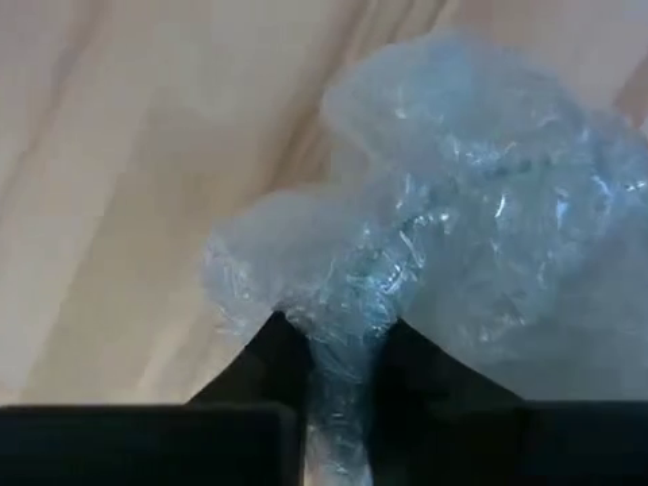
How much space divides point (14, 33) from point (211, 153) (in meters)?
0.085

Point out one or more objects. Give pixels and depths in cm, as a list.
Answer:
- plastic bag (515,231): 11.8 cm

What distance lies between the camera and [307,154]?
6.68 inches

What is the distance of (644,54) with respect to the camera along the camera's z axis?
16.6 cm

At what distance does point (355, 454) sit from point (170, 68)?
14.5 centimetres

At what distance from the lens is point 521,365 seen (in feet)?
0.402

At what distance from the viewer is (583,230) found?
0.124 metres

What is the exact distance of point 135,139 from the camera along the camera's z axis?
0.166 meters

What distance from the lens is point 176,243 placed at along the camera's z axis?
0.176 m

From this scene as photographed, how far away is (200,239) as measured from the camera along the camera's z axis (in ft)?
0.576

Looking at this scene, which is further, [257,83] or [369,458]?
[257,83]

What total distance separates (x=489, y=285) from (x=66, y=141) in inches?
6.30

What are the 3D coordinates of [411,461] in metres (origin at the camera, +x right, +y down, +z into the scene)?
(0.013, 0.032, 0.065)

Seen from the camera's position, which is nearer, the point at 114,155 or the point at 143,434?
the point at 143,434

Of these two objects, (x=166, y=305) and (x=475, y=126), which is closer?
(x=475, y=126)

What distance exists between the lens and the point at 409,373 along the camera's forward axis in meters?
0.068

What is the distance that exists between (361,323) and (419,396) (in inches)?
1.06

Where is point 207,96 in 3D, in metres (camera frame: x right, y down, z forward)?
(-0.044, -0.056, 0.163)
